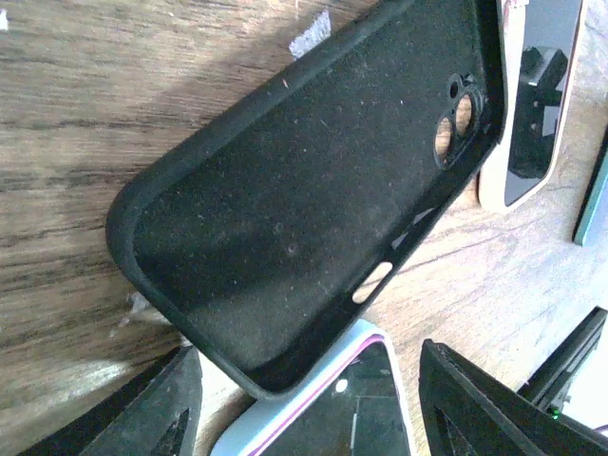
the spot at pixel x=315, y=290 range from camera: 11.6 cm
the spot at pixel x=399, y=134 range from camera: 12.6 cm
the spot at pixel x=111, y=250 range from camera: 7.3 cm
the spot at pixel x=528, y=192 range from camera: 19.8 cm
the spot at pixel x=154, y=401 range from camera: 7.2 cm
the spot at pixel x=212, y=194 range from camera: 8.4 cm
